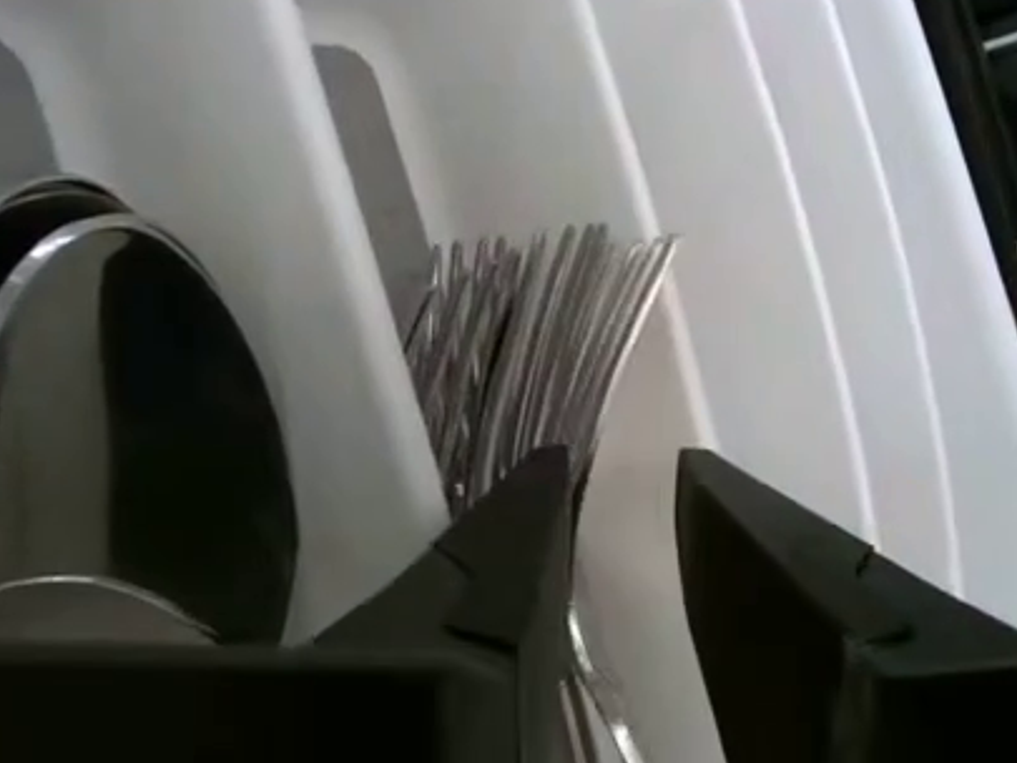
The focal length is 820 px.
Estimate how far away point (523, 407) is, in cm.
13.0
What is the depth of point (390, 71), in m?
0.146
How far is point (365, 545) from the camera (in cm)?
10.6
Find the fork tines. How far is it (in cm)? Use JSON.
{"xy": [528, 335], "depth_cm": 13.2}
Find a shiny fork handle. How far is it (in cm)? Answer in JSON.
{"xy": [586, 673], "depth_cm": 14.0}
